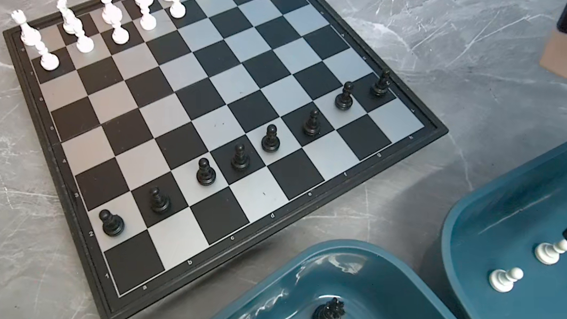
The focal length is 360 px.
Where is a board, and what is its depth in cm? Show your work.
Pixel: (138, 108)
Edges: (55, 180), (339, 18)
Span in the image = √((339 - 55)² + (180 - 18)²) = 327 px
True span ≈ 31.4 cm
Distance = focal length · true span / span in the image = 360 · 31.4 / 327 = 34.6 cm
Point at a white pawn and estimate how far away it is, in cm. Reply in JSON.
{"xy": [501, 279], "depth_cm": 27.5}
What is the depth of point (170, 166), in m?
0.300
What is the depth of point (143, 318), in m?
0.268
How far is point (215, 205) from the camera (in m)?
0.285
